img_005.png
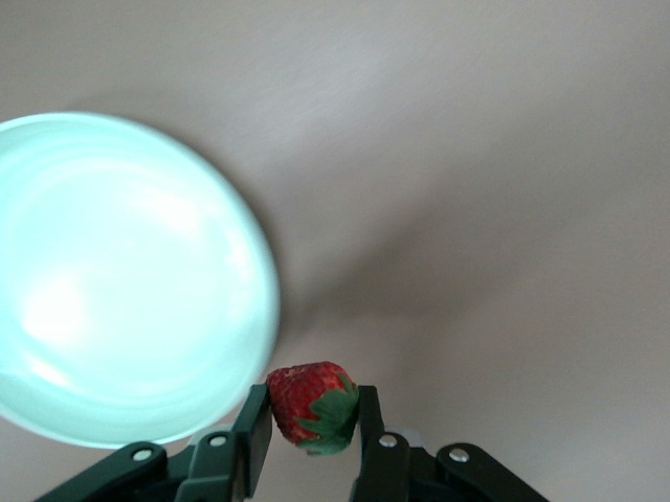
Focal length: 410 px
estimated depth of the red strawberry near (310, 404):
5.5 inches
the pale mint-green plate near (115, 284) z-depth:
9.6 inches
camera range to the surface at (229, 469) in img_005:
4.0 inches
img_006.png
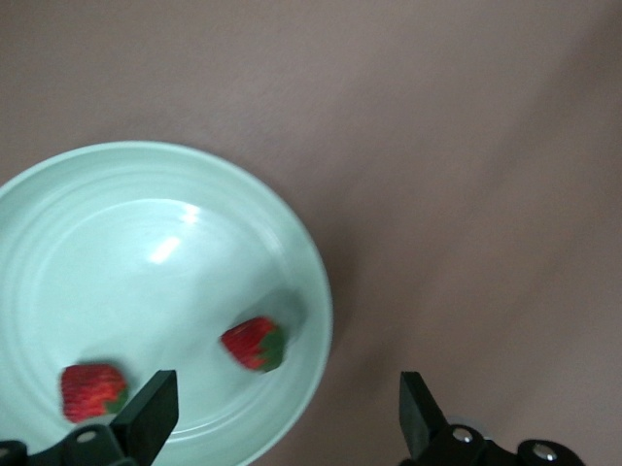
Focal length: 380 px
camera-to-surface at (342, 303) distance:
9.5 inches
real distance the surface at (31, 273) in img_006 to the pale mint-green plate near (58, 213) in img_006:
1.5 inches
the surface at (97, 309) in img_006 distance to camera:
8.5 inches
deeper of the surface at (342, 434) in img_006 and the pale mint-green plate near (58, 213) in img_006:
the surface at (342, 434) in img_006
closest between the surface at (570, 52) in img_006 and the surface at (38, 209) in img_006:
the surface at (38, 209) in img_006
